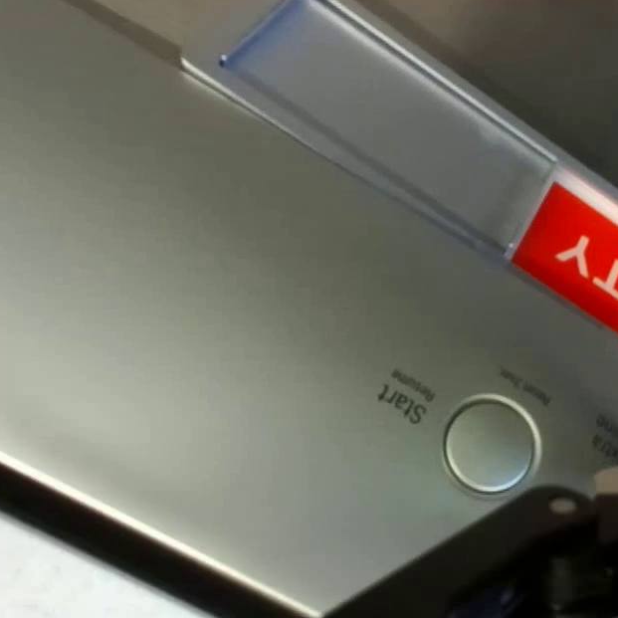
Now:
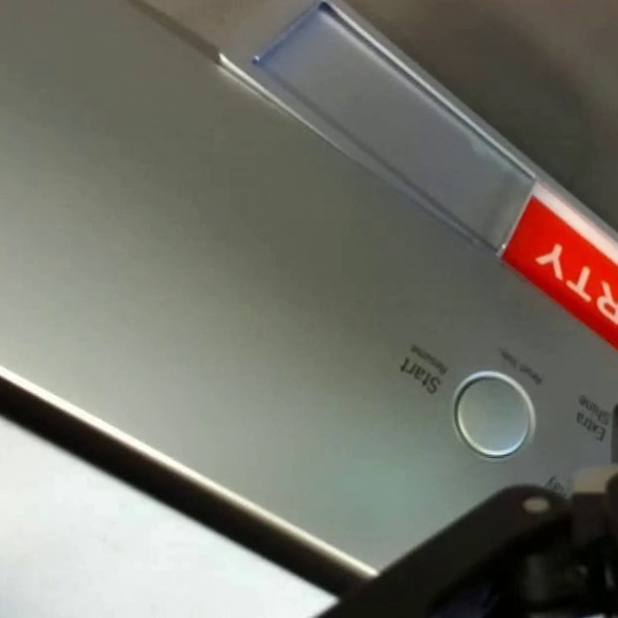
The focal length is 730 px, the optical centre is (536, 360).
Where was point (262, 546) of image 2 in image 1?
[221, 603]
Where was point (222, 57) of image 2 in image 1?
[183, 60]
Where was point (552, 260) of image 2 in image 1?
[576, 255]
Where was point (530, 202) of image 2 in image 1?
[551, 190]
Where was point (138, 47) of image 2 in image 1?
[94, 60]
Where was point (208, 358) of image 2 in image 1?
[161, 399]
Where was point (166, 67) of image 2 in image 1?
[124, 78]
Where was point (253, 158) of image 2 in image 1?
[217, 171]
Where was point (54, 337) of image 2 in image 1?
out of view
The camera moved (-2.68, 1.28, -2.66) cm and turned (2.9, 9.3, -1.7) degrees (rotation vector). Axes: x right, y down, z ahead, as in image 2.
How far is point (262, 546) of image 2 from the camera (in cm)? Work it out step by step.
In image 1: (221, 603)
Lens distortion: small
Without the rotation = (221, 603) rotated by (-2.9, -9.3, 1.7) degrees = (52, 657)
Parallax in x = 52 - 262 = -210 px
Pixels from centre = 52 - 536 = -484 px
Depth = (focal length · move right - pixels from centre · move ahead) / parallax = (730 · (-2.68) - (-484) · (-2.66)) / (-210) = (-1956.4 - 1287.44) / (-210) = -3243.84 / (-210) = 15.4 cm
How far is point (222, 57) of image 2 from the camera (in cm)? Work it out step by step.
In image 1: (183, 60)
Lens distortion: small
Without the rotation = (183, 60) rotated by (-2.9, -9.3, 1.7) degrees = (42, 63)
Parallax in x = 42 - 222 = -180 px
Pixels from centre = 42 - 536 = -494 px
Depth = (focal length · move right - pixels from centre · move ahead) / parallax = (730 · (-2.68) - (-494) · (-2.66)) / (-180) = (-1956.4 - 1314.04) / (-180) = -3270.44 / (-180) = 18.2 cm
